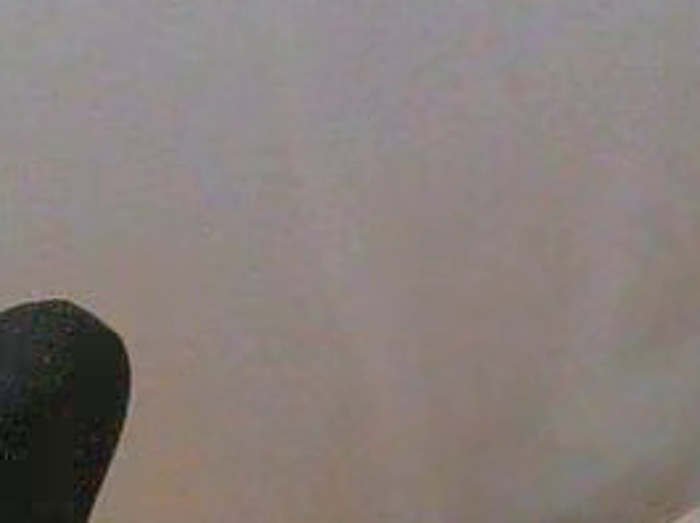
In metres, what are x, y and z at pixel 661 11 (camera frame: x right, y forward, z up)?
(0.092, 0.318, 0.074)

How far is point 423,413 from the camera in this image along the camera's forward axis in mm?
422

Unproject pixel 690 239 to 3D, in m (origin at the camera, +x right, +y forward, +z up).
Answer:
(0.137, 0.429, 0.009)

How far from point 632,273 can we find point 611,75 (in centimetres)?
11.9

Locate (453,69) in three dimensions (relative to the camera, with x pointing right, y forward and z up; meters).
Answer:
(0.028, 0.292, 0.052)

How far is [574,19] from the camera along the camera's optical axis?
0.302 metres

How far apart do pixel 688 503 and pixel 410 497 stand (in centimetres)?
27.7

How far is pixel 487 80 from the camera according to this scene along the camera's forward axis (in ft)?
0.991

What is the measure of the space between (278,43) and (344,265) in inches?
3.68

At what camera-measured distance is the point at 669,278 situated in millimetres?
443

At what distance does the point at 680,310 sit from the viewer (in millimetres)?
468

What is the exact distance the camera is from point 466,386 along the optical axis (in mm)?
425

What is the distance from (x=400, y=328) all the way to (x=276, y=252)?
0.257ft

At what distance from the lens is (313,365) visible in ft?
1.184

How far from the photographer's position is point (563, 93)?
32.3 centimetres

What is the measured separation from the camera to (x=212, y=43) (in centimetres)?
24.5

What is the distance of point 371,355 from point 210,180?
11.9 centimetres
